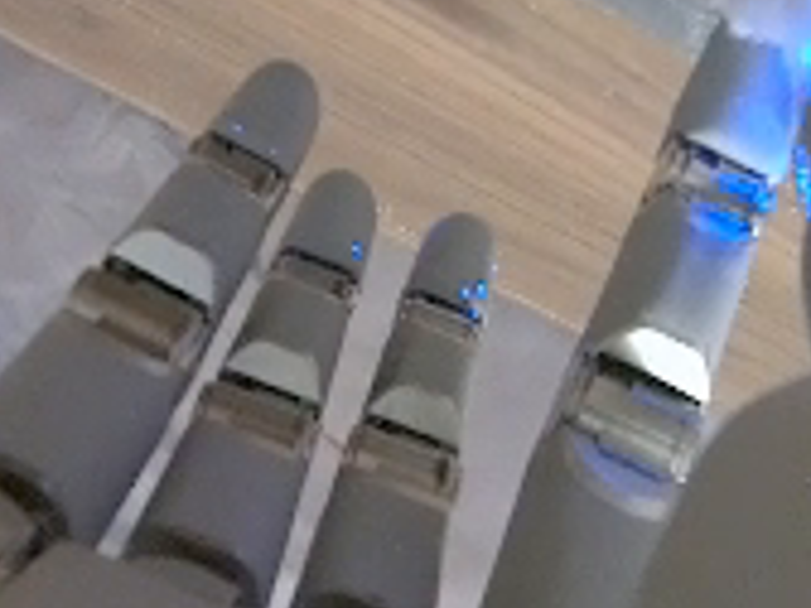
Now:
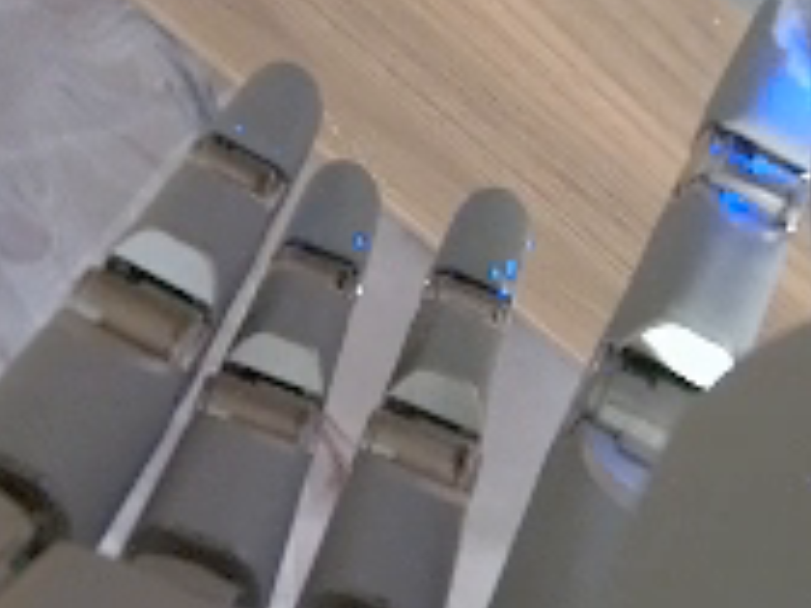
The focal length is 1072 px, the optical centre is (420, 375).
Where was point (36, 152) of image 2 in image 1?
[57, 279]
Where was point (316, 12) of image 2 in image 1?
[326, 110]
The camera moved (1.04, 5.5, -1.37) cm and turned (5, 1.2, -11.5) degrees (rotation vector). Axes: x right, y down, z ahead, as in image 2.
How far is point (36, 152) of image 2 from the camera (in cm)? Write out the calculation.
Same point in image 1: (57, 279)
Lens distortion: small, but non-square pixels can throw off triangulation
Depth by eye ≈ 42.0 cm
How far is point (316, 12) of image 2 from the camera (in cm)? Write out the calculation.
Same point in image 1: (326, 110)
Lens distortion: small, but non-square pixels can throw off triangulation
Depth by eye ≈ 33.1 cm
